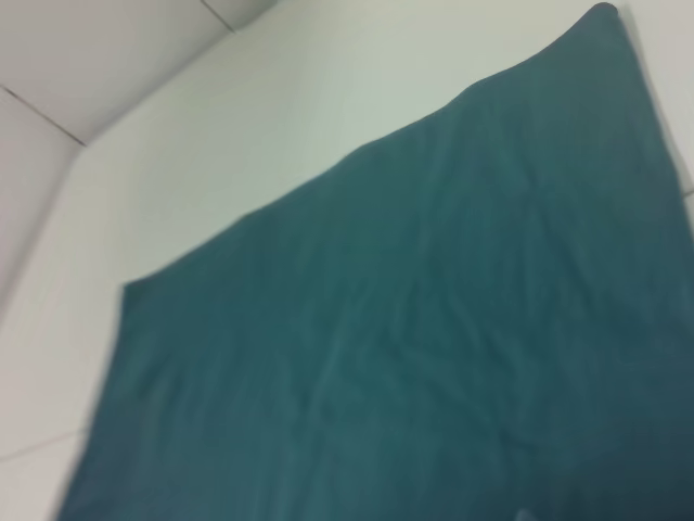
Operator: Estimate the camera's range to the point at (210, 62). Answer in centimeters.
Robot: 94.4
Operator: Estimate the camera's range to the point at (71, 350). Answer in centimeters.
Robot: 70.2
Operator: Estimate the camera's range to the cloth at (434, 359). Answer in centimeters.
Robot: 37.1
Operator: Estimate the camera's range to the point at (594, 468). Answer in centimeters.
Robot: 28.2
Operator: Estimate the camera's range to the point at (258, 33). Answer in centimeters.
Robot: 87.8
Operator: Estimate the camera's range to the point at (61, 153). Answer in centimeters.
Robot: 111.0
